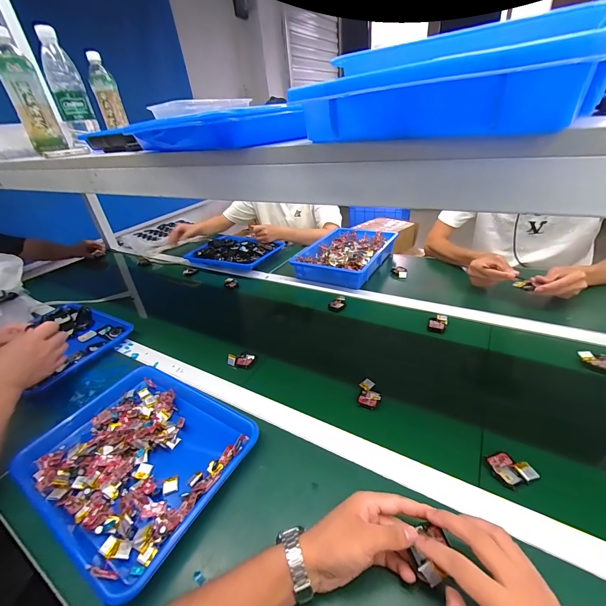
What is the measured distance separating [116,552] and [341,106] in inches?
21.30

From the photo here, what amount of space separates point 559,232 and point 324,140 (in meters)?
0.90

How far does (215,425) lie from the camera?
49.8cm

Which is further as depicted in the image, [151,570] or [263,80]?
[263,80]

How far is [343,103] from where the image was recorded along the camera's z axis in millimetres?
242

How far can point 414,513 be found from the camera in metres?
0.32

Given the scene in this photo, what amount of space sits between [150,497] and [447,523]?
37.4cm

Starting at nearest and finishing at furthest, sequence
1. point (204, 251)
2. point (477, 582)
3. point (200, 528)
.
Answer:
point (477, 582)
point (200, 528)
point (204, 251)

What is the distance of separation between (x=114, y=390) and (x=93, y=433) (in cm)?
8.8

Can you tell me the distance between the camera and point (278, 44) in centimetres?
223.6

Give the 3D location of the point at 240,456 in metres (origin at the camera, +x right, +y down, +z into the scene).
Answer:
(-0.091, 0.224, 0.435)

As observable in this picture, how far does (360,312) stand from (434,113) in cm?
54.3

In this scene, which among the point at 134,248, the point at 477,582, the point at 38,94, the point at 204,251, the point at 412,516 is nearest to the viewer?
the point at 477,582

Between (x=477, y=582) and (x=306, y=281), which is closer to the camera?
(x=477, y=582)

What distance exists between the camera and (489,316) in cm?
67.1

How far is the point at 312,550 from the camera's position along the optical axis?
297mm

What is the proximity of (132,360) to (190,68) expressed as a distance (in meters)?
2.04

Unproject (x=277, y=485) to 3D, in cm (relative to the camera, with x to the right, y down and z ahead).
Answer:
(-3.6, 25.9, 42.3)

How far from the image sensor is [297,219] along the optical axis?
123.5 cm

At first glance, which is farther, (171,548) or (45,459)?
(45,459)

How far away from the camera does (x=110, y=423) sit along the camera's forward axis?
20.27 inches

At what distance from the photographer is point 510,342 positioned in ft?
2.04

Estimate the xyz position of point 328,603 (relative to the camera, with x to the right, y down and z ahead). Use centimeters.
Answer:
(2.7, 31.7, 31.4)
